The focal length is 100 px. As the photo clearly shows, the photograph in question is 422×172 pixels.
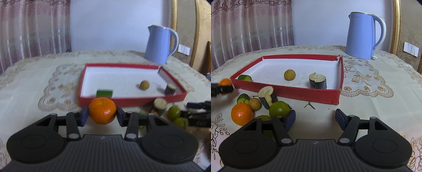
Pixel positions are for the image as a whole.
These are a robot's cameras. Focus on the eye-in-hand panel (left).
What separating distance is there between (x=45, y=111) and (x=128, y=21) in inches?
45.72

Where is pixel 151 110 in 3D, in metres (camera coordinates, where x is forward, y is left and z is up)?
(0.196, -0.109, -0.058)

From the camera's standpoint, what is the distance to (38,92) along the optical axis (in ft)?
0.81

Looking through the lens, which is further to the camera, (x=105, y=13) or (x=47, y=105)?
(x=105, y=13)

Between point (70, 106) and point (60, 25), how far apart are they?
3.967ft

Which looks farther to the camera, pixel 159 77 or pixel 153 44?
pixel 153 44

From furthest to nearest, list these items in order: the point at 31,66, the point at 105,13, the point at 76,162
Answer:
the point at 105,13 > the point at 31,66 > the point at 76,162

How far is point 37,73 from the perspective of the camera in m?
0.35

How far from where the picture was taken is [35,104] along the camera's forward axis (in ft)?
0.69

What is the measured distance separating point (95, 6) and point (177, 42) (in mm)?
1004

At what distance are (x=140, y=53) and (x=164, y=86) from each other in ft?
1.40

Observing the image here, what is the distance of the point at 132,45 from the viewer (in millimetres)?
1094

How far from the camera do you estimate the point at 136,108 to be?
21.8 centimetres

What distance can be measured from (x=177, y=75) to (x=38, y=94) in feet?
1.94

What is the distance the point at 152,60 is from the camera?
0.53 metres

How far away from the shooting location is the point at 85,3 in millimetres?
906

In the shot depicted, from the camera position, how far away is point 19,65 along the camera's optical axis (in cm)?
42.3

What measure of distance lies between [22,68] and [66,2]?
1.12 meters

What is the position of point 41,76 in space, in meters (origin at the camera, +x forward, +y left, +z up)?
(0.333, 0.240, 0.030)

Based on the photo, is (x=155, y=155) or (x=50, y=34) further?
(x=50, y=34)

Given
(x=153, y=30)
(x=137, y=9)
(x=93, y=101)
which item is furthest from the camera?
(x=137, y=9)

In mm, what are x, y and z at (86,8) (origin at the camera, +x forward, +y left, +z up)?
(946, 198, 932)

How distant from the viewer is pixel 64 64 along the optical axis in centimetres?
42.6
